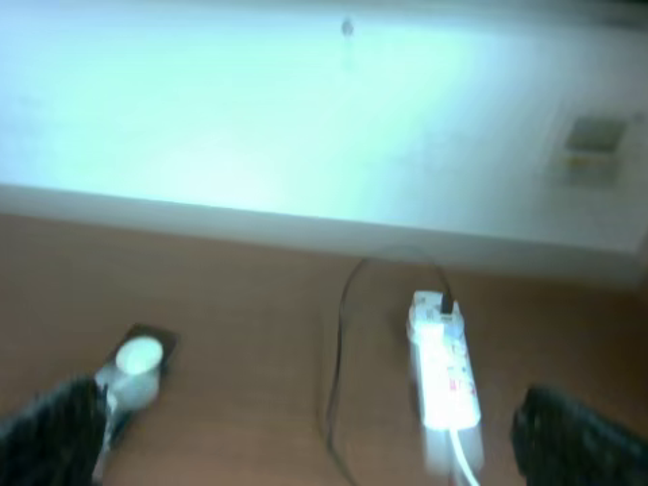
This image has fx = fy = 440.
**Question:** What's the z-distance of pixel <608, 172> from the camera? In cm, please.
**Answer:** ~72.9 cm

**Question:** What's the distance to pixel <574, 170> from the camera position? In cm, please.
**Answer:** ~73.0 cm

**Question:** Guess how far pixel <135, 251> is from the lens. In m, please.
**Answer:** ~0.767 m

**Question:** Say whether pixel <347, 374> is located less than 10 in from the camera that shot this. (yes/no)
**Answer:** no

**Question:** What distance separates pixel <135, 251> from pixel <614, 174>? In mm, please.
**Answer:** ~826 mm

